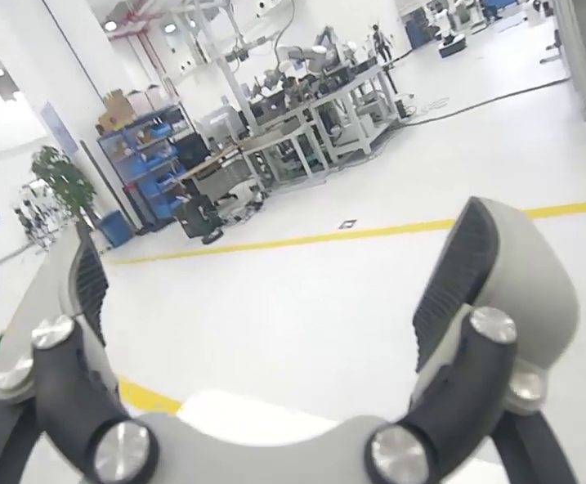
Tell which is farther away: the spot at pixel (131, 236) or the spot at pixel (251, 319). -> spot at pixel (131, 236)
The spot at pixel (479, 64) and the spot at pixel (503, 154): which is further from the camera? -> spot at pixel (479, 64)
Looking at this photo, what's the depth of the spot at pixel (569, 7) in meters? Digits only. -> 2.25
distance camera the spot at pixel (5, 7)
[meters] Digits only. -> 3.83
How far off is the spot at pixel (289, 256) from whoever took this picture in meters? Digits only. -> 2.74
